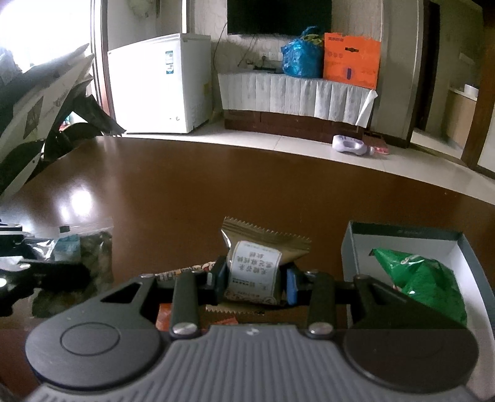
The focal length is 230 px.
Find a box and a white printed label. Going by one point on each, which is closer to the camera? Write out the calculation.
Box: pixel (351, 57), depth ≈ 142.3 cm
White printed label: pixel (255, 263), depth ≈ 12.4 cm
Depths: 12.4 < 142.3
Answer: white printed label
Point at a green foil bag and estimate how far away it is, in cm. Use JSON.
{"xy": [425, 280], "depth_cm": 13.6}
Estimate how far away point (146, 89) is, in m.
1.885
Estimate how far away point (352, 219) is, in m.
0.324
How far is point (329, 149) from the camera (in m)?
1.804
